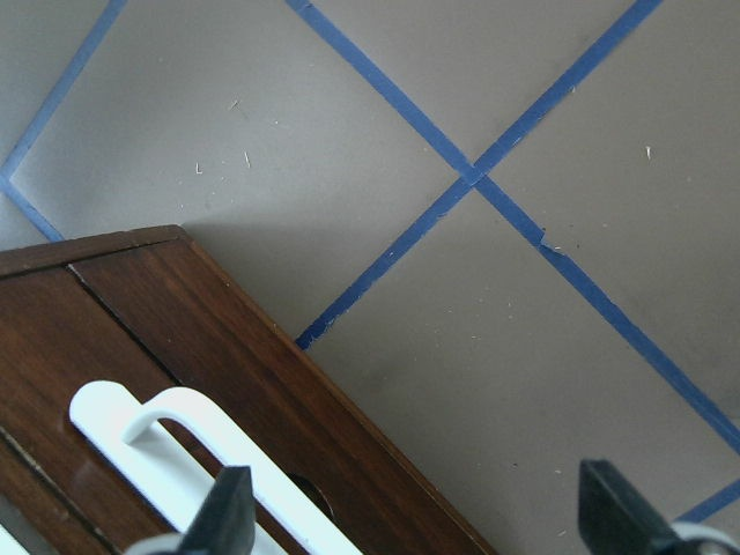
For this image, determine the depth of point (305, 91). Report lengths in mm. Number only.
323
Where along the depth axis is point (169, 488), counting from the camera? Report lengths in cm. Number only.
20
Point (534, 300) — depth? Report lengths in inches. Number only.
12
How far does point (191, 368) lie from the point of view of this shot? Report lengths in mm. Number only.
258
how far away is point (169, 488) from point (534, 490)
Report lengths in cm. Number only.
24
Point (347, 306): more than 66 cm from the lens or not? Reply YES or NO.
NO.
